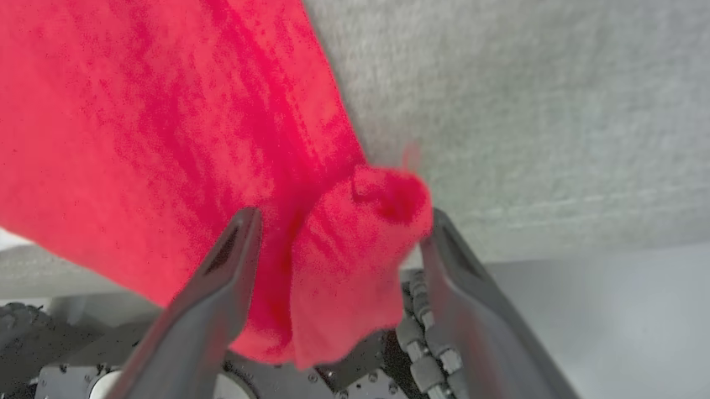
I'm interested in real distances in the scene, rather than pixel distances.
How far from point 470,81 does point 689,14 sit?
0.166 feet

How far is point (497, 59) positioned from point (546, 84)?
14mm

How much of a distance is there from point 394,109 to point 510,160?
0.112ft

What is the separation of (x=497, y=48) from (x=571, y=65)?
1.8cm

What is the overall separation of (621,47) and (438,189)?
5.5 cm

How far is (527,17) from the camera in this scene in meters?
0.10

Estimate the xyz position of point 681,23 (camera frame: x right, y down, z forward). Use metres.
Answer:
(0.076, -0.041, 0.095)

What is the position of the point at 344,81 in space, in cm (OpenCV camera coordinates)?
(-0.3, -3.1, 10.7)

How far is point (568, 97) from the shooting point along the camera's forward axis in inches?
4.14

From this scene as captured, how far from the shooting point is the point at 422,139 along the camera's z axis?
112mm

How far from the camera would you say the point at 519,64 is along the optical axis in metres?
0.10

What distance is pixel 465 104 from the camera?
0.11 meters

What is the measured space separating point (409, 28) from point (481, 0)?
0.059ft

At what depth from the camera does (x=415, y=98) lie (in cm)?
10.9

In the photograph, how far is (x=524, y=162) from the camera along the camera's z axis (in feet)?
0.37

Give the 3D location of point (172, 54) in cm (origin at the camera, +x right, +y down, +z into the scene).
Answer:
(-4.7, -3.7, 10.1)

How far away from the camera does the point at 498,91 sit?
10.6cm

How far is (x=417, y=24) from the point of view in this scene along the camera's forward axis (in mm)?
101
